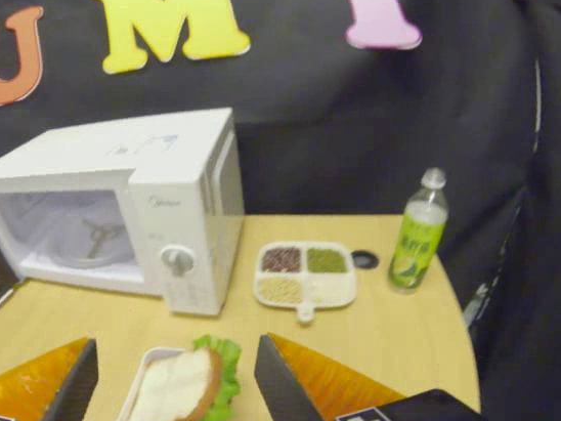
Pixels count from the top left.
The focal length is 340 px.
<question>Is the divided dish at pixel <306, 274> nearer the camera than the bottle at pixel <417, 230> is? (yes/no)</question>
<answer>no</answer>
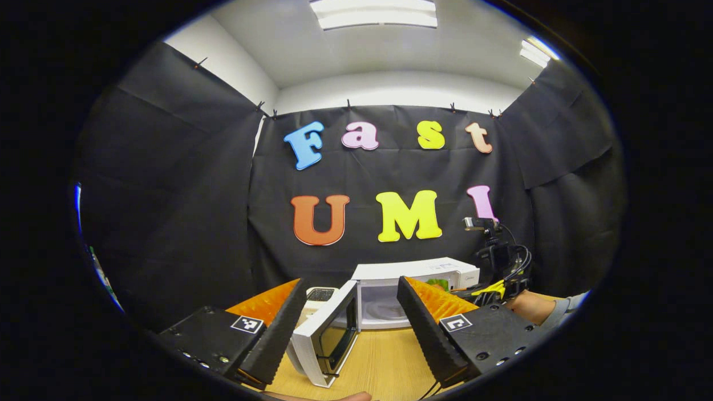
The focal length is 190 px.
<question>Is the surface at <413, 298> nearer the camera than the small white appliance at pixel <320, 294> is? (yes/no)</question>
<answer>yes</answer>
